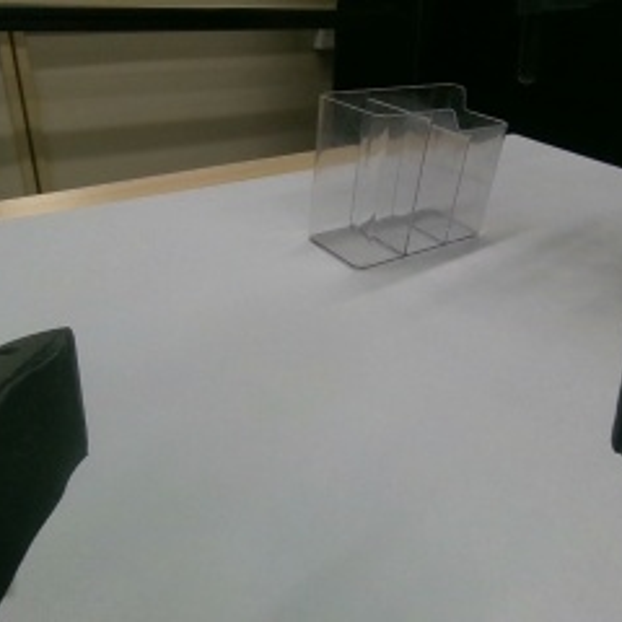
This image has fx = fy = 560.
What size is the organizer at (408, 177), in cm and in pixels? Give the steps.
Real size ≈ 12.1 cm
Edge pixels: (406, 86), (406, 255)
Size in pixels = 255 - 86 = 169 px
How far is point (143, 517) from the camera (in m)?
0.201
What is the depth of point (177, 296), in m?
0.328
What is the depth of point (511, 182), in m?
0.542
